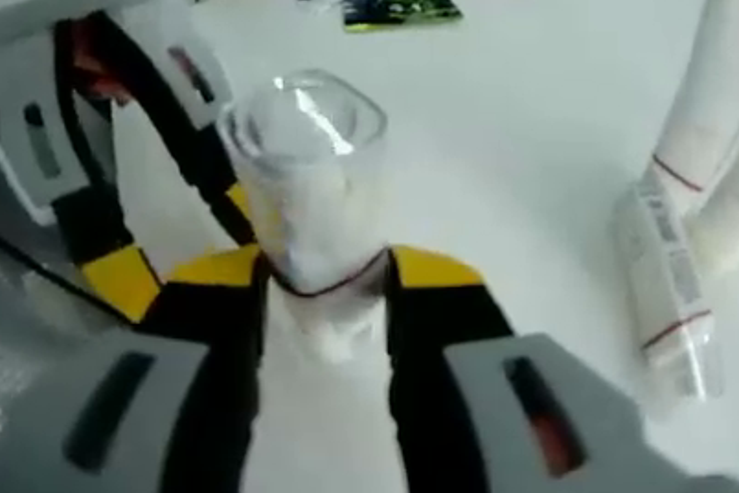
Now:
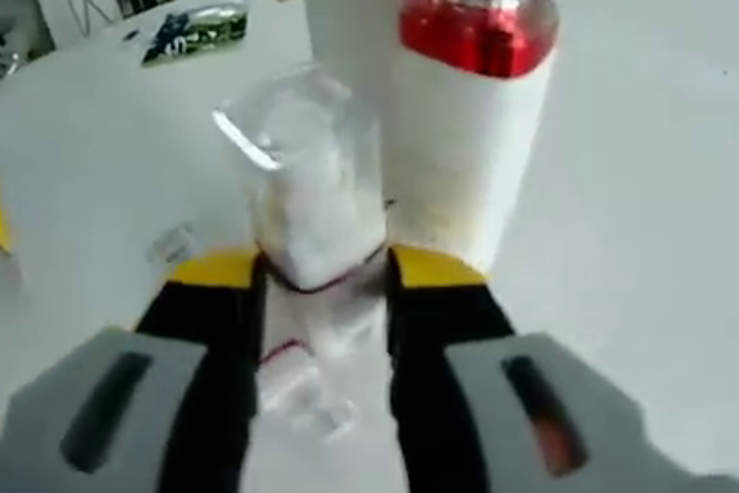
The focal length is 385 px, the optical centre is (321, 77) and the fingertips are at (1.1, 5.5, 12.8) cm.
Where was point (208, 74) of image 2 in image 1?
[431, 48]
